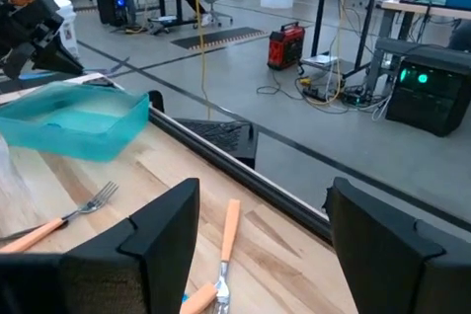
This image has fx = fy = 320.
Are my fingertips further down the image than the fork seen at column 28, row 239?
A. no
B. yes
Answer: A
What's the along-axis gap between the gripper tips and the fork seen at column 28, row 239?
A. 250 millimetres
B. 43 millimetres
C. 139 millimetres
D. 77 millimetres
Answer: A
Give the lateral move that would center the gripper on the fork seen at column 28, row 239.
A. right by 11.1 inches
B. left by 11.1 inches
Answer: B
